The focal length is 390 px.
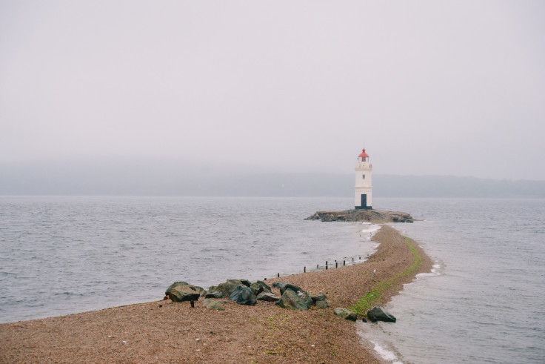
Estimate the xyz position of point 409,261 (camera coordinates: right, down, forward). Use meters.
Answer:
(13.33, 7.69, 38.25)

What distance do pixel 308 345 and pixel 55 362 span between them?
29.5 feet

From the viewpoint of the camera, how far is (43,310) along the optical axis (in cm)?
2416

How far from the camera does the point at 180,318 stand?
59.1ft

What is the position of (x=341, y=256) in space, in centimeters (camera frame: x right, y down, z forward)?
(799, 863, 4547)

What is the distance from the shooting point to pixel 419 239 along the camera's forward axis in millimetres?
59281

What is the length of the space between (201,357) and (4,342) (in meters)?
8.22

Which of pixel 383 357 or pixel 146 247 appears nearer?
pixel 383 357

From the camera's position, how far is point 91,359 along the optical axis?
13.2 meters

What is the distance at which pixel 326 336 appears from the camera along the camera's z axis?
55.7ft

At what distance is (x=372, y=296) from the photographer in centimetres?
2509

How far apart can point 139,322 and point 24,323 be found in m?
5.93

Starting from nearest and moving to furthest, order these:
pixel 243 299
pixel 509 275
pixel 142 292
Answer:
pixel 243 299
pixel 142 292
pixel 509 275

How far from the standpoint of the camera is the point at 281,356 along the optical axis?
14.3 m

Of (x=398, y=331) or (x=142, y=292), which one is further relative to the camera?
(x=142, y=292)

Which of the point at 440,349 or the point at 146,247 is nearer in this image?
the point at 440,349

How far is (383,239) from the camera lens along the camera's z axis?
58250 millimetres

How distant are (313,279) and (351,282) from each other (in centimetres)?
284

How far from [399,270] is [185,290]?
19888 millimetres

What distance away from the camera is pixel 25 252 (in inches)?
1944

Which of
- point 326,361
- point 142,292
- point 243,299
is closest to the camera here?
point 326,361

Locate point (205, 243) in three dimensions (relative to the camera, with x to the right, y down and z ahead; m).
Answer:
(-10.12, 9.28, 59.50)

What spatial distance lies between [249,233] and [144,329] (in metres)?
58.8
